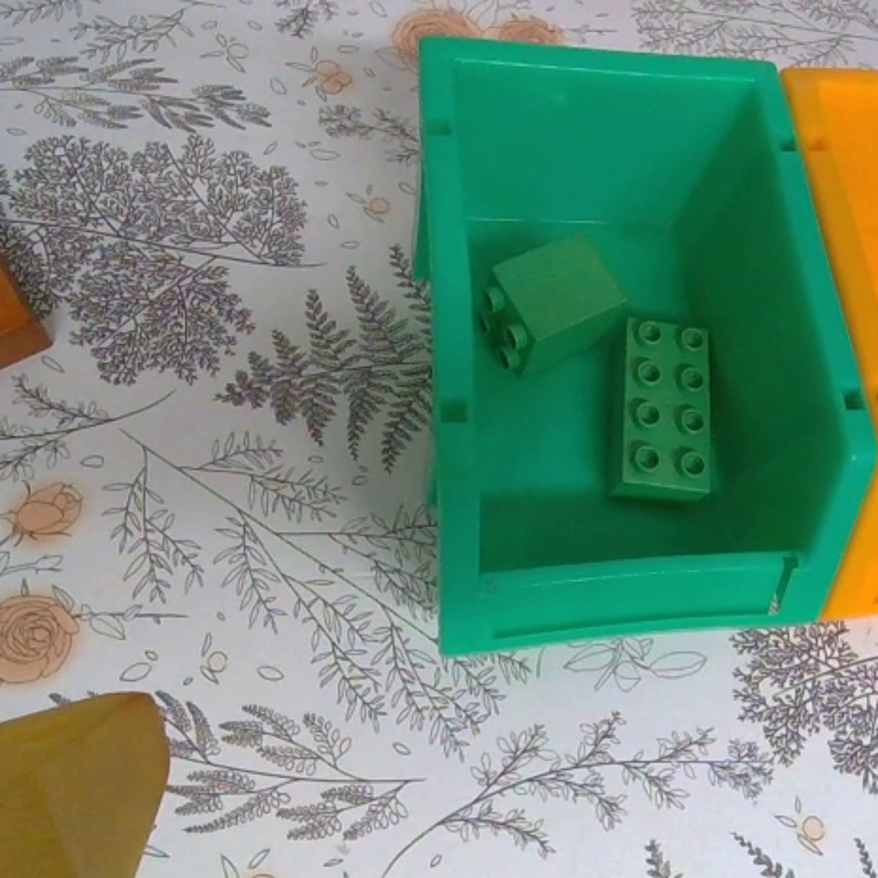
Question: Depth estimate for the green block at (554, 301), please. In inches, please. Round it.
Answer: 10 inches

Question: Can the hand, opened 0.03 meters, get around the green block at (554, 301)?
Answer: no

